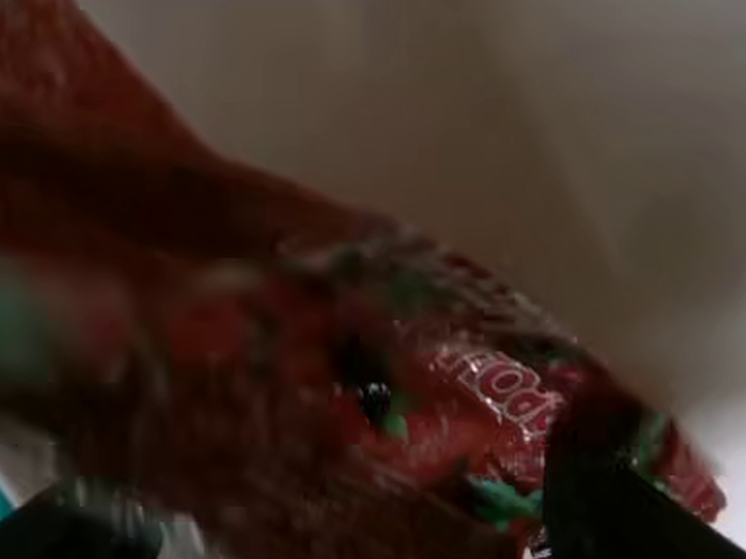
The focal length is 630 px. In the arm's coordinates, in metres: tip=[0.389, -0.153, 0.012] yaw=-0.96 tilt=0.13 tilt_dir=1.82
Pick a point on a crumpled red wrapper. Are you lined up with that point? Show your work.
Crumpled red wrapper: at (379, 369)
Going straight down, the gripper lands at: (355, 460)
Gap right in the image ≈ 0.004 m
Gap up in the image ≈ 0.016 m
Image right, in the arm's axes = (cos(yaw), sin(yaw)) = (cos(-0.96), sin(-0.96)) = (0.574, -0.819)
Image up, in the arm's axes = (-sin(yaw), cos(yaw)) = (0.819, 0.574)
Move = gap right × image right + gap up × image up = 0.004 × (0.574, -0.819) + 0.016 × (0.819, 0.574) = (0.015, 0.006) m
New position = tip + move = (0.389, -0.153) + (0.015, 0.006) = (0.404, -0.147) m
Distance to move = √(0.015² + 0.006²) = 0.016 m
Lined up (within 0.02 m)? 0.016 < 0.02, so yes
